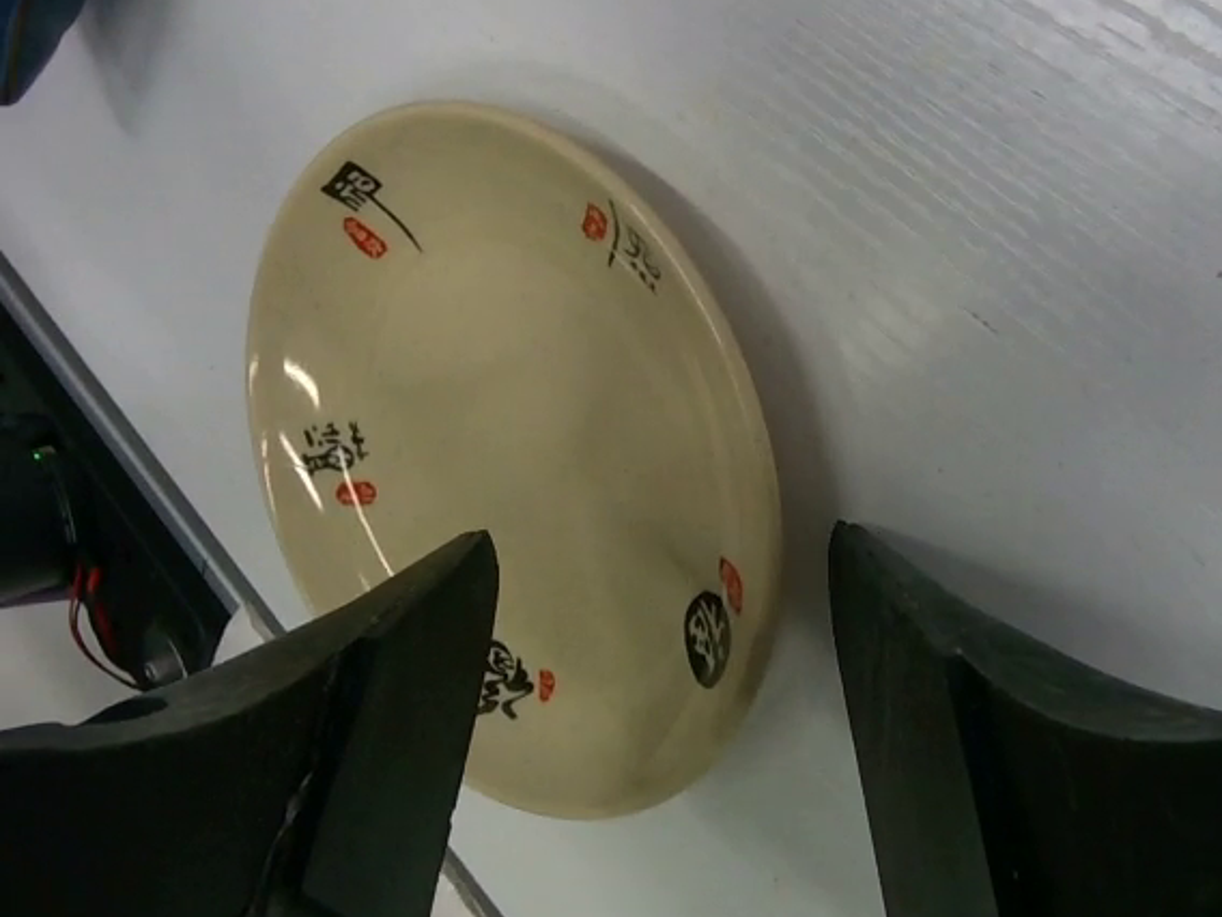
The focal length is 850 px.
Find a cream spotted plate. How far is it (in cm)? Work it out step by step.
Position in the image: (489, 345)
Opposite edges: (398, 110), (631, 810)
Size in the image = sqrt((631 - 398)**2 + (810 - 110)**2) = 738 px
Real size ~ 15.1 cm
Distance = focal length * real size / size in the image = 850 * 15.1 / 738 = 17.4 cm
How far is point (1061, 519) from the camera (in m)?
0.126
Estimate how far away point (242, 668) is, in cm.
8.8
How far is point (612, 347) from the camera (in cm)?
16.0
